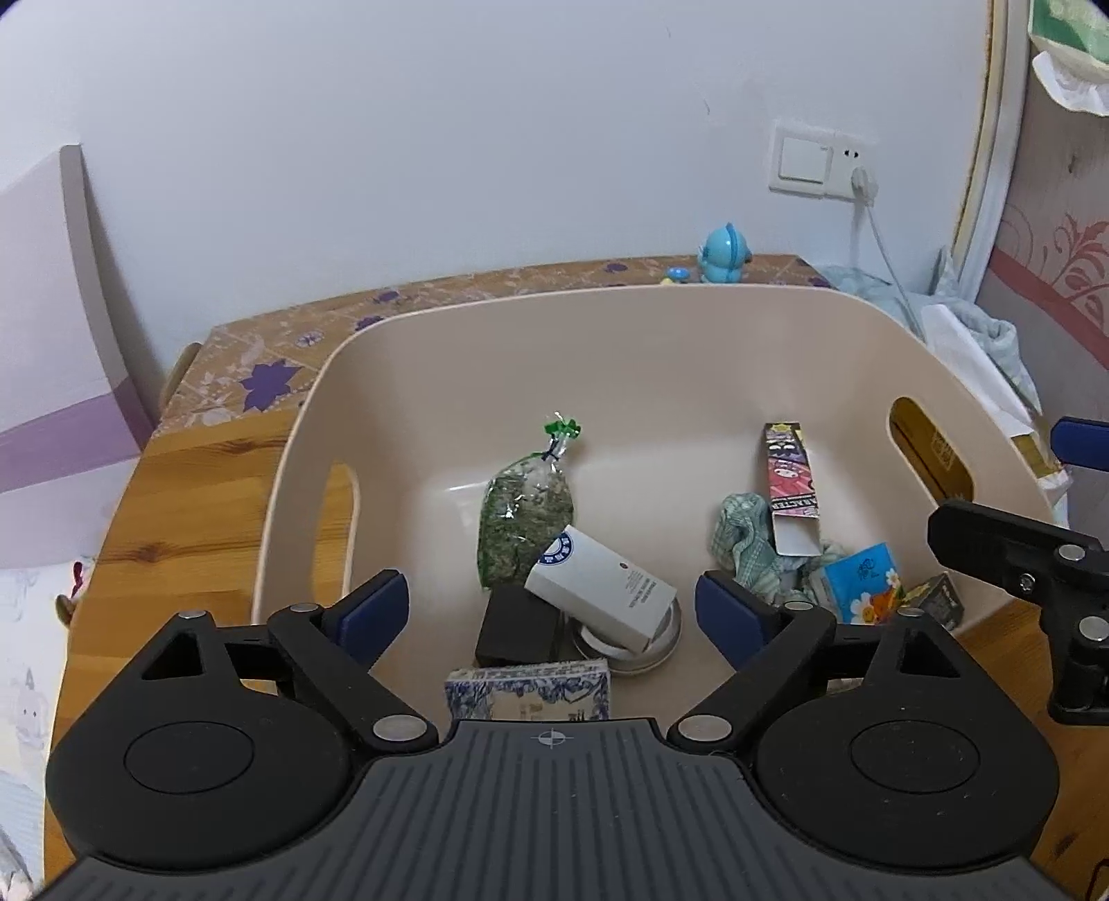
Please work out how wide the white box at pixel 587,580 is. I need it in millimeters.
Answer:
Approximately 34 mm.
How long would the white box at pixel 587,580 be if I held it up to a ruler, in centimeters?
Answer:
Approximately 5.9 cm.
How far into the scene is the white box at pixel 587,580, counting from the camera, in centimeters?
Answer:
Approximately 21.9 cm.
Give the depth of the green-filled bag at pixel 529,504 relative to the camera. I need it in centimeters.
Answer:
Approximately 26.3 cm.
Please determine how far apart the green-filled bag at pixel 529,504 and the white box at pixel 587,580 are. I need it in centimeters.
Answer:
Approximately 5.9 cm.
